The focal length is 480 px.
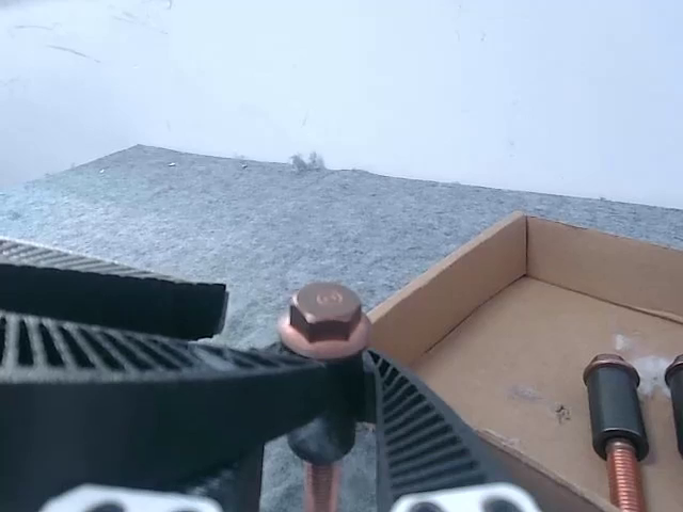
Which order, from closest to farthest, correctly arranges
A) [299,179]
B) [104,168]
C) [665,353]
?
[665,353]
[299,179]
[104,168]

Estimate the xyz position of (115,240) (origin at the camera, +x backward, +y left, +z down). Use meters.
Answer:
(-0.397, 0.194, -0.013)

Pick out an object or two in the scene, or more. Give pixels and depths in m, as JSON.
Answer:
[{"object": "dark sleeve", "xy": [320, 432], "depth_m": 0.115}]

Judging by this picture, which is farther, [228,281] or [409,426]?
[228,281]

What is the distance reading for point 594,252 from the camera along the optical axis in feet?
0.85

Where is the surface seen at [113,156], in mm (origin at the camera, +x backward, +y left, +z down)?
(-624, 308, -130)

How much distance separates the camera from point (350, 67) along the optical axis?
449 millimetres

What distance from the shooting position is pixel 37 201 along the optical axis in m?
0.49

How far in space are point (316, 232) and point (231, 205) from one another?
110mm

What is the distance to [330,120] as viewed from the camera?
48.5 centimetres

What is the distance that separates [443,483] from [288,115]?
477 mm

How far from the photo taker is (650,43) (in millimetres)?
325

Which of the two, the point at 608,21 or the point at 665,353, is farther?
the point at 608,21

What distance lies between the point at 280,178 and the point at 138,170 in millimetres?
189

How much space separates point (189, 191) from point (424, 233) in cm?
25.6

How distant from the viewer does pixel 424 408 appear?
0.10 metres

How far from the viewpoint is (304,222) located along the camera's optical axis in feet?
1.30

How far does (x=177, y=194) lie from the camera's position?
48.2 cm
